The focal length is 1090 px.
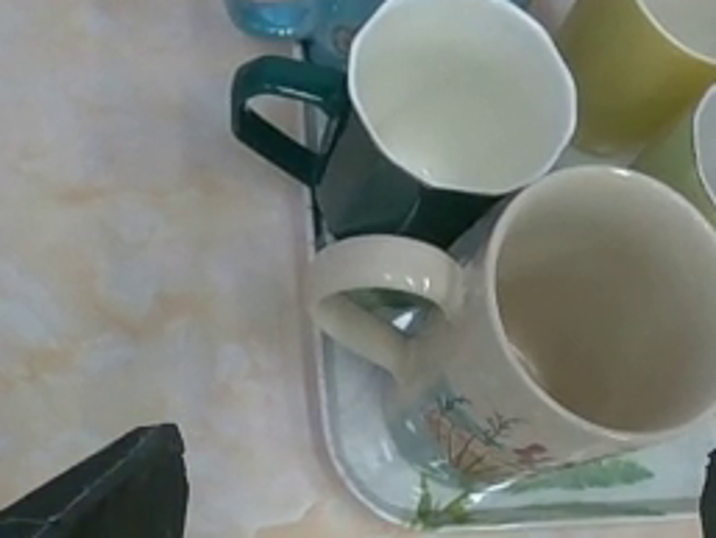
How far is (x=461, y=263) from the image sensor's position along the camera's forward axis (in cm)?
34.7

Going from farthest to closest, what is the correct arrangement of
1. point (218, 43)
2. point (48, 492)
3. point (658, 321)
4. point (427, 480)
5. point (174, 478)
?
1. point (218, 43)
2. point (427, 480)
3. point (658, 321)
4. point (174, 478)
5. point (48, 492)

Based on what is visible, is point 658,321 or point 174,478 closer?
point 174,478

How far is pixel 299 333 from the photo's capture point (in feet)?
1.50

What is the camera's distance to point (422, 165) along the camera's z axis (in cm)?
37.0

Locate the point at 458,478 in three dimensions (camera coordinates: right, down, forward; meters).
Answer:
(0.040, 0.084, 0.432)

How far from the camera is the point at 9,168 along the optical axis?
45.0 cm

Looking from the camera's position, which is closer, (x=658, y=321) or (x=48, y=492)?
(x=48, y=492)

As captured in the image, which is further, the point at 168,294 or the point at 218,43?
the point at 218,43

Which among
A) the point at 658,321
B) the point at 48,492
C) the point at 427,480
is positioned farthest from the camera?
the point at 427,480

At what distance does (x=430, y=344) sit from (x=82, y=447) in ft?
0.47

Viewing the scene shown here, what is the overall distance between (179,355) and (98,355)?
0.102 feet

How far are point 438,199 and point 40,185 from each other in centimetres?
17.5

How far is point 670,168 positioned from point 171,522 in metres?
0.31

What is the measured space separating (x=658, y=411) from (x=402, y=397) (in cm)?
10.4

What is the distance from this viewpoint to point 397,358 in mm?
393

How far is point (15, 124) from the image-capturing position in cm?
45.7

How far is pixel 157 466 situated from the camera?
137 mm

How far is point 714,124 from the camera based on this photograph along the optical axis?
411mm

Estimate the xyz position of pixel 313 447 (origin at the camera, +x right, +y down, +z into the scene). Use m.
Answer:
(-0.018, 0.072, 0.440)

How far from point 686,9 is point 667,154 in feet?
0.28

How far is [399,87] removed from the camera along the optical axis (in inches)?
15.30

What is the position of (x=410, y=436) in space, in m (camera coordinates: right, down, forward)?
(0.021, 0.067, 0.432)
